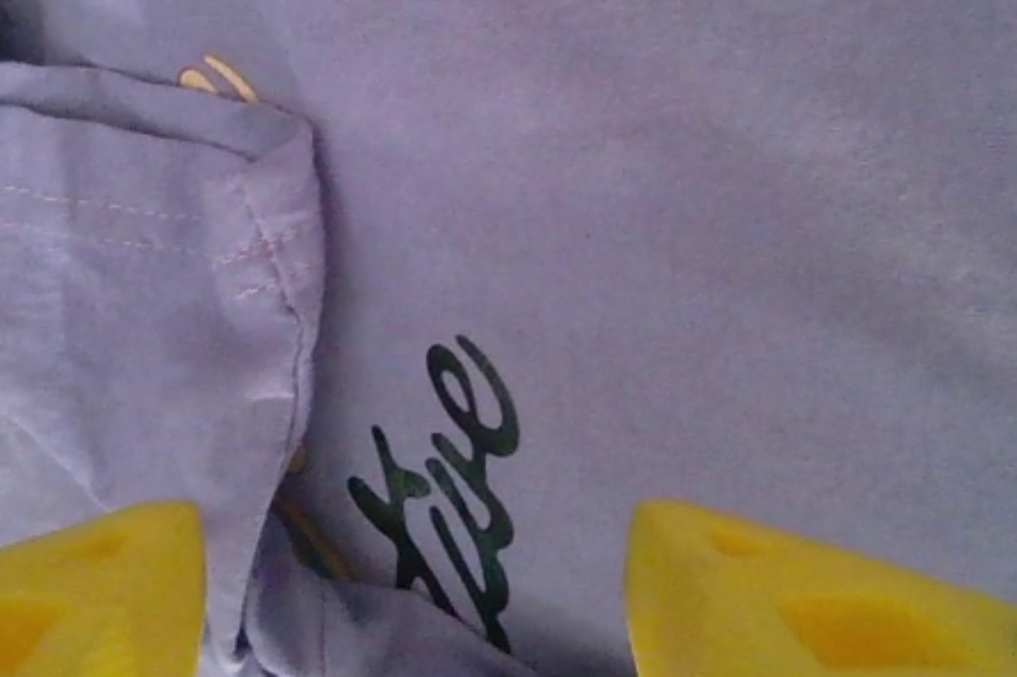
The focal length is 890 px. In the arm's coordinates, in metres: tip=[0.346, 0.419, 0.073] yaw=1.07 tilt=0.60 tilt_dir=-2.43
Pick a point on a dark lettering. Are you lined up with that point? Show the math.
Dark lettering: at (493, 534)
Going straight down, the gripper lands at: (592, 374)
Error right in the image ≈ -0.016 m
Error up in the image ≈ -0.033 m
Image right, in the arm's axes = (cos(yaw), sin(yaw)) = (cos(1.07), sin(1.07)) = (0.480, 0.877)
Image up, in the arm's axes = (-sin(yaw), cos(yaw)) = (-0.877, 0.480)
Move = error right × image right + error up × image up = -0.016 × (0.480, 0.877) + (-0.033) × (-0.877, 0.480) = (0.021, -0.030) m
Goal = tip + move = (0.346, 0.419) + (0.021, -0.030) = (0.367, 0.389) m
Distance to move = √(0.021² + (-0.030)²) = 0.037 m
Lined up (within 0.02 m)? 0.037 ≥ 0.02, so no
